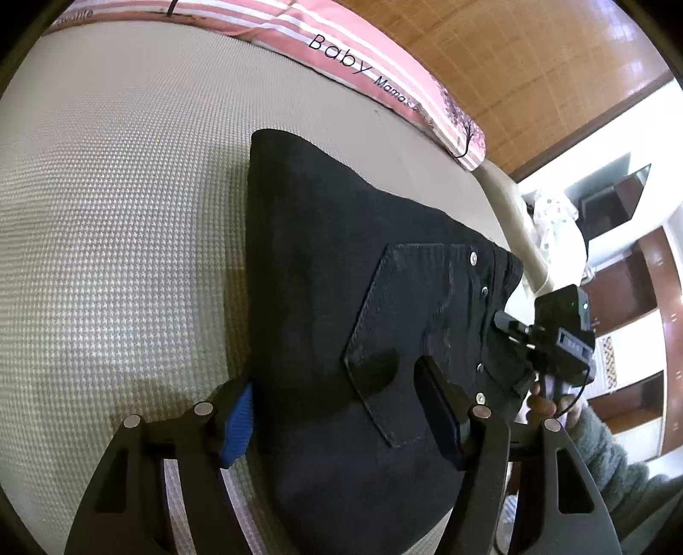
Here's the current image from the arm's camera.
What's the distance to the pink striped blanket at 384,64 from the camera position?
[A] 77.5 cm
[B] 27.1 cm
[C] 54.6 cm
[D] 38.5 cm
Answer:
[B] 27.1 cm
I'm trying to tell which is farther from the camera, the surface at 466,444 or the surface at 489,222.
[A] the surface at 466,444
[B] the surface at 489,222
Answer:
[B] the surface at 489,222
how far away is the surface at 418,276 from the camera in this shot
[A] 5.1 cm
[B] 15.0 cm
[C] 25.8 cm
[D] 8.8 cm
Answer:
[B] 15.0 cm
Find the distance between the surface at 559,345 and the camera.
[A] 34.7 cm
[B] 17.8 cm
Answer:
[B] 17.8 cm
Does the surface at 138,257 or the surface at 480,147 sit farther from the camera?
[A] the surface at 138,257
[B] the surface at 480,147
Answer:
[B] the surface at 480,147
